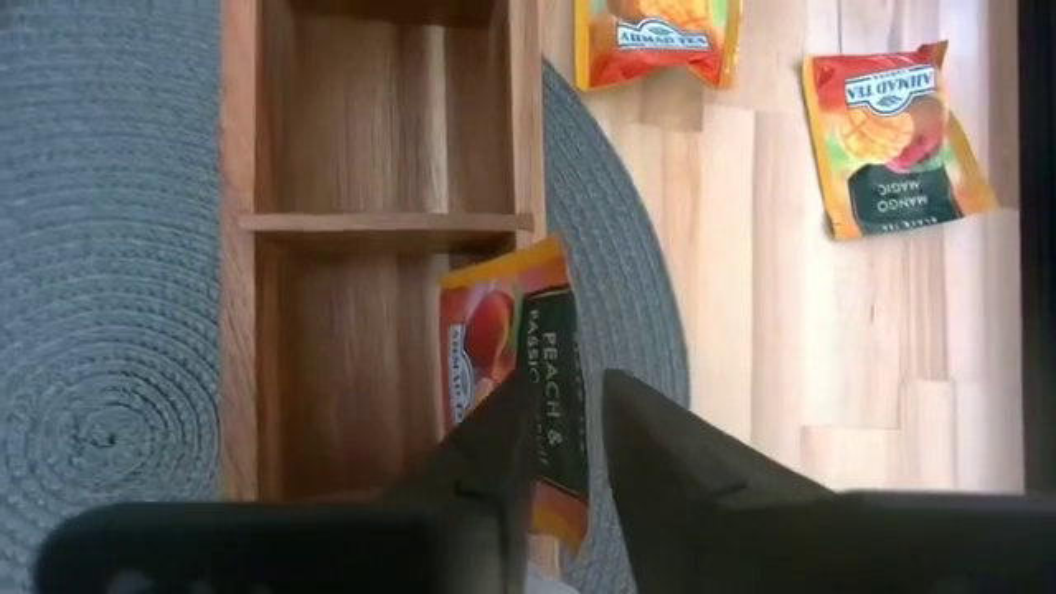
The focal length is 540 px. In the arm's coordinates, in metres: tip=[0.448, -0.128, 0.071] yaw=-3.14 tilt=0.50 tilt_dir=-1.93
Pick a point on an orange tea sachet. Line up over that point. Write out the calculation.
Orange tea sachet: at (513, 372)
Where the gripper would land: (575, 391)
Gap right in the picture ≈ -0.014 m
Gap up in the picture ≈ 0.004 m
Picture right, in the arm's axes = (cos(yaw), sin(yaw)) = (cos(-3.14), sin(-3.14)) = (-1.000, -0.002)
Picture up, in the arm's axes = (-sin(yaw), cos(yaw)) = (0.002, -1.000)
Move = gap right × picture right + gap up × picture up = -0.014 × (-1.000, -0.002) + 0.004 × (0.002, -1.000) = (0.014, -0.004) m
Target = tip + move = (0.448, -0.128) + (0.014, -0.004) = (0.462, -0.132) m
Length of the move = √(0.014² + (-0.004)²) = 0.015 m
Lined up already (within 0.02 m)? 0.015 < 0.02, so yes
